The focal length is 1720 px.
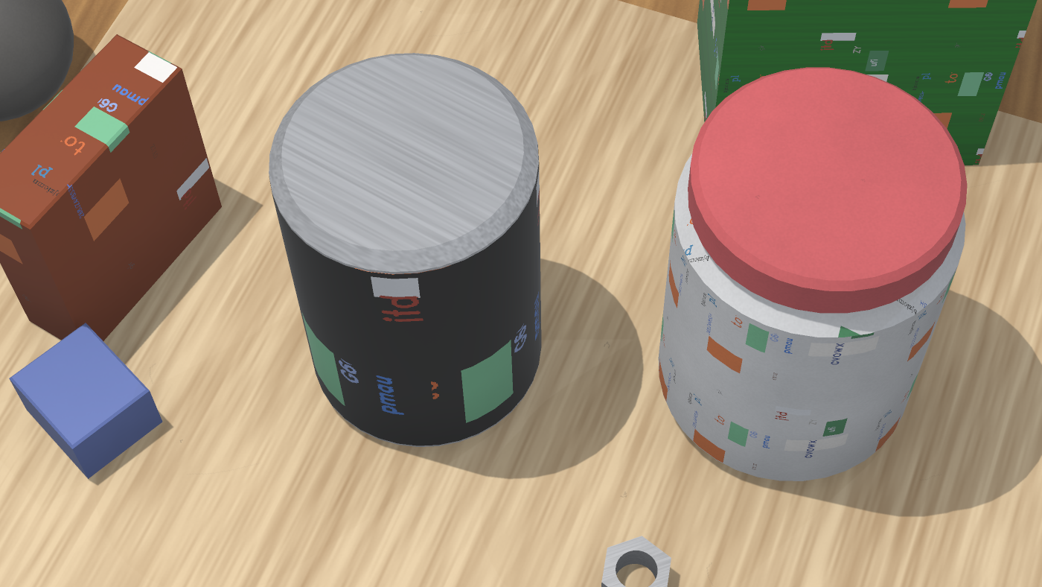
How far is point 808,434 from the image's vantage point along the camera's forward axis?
502 mm

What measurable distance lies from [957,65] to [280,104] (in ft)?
0.772

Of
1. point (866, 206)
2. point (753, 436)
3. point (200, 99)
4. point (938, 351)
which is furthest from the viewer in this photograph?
point (200, 99)

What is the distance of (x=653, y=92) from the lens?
61.6cm

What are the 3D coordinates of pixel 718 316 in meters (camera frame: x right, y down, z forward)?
(0.054, 0.006, 0.468)

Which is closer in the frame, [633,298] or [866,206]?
[866,206]

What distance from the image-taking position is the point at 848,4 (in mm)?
525

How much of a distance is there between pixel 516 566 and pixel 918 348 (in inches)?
5.39

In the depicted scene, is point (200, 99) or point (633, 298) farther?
point (200, 99)

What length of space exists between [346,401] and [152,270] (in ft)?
0.294

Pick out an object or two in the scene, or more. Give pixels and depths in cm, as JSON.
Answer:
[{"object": "block", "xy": [86, 400], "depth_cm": 52.9}, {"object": "can", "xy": [414, 244], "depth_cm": 45.2}]

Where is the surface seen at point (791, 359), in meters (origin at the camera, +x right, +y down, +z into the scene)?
(0.073, 0.018, 0.466)

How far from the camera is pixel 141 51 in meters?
0.531

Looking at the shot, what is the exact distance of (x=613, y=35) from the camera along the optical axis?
24.82 inches

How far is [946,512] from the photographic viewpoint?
52.8 centimetres

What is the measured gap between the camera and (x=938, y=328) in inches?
22.16

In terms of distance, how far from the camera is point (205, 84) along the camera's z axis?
0.621m

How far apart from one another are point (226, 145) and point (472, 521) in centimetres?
17.0
